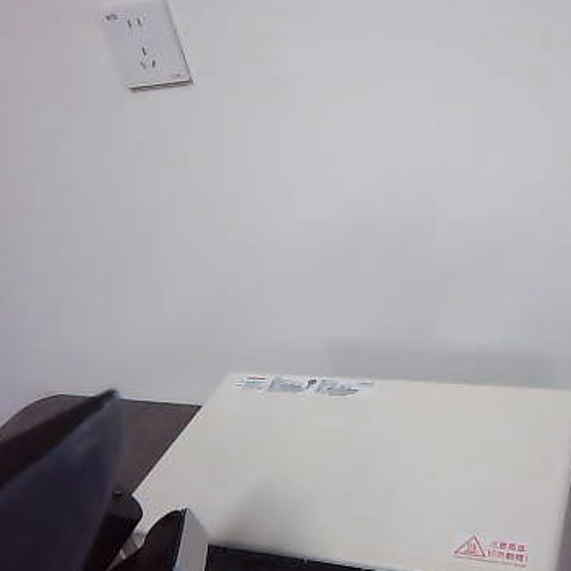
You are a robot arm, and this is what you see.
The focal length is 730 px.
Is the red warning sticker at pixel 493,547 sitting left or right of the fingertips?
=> right
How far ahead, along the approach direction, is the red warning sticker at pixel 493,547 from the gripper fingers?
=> roughly 278 mm
